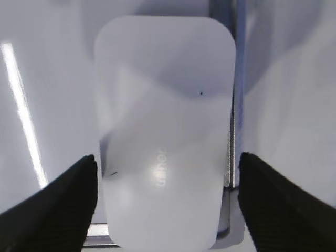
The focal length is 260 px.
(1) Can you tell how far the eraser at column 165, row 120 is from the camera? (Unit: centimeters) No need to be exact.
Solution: 12 cm.
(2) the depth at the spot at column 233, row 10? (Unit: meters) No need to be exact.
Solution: 0.13 m.
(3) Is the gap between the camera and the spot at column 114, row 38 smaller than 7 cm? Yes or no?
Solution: No.
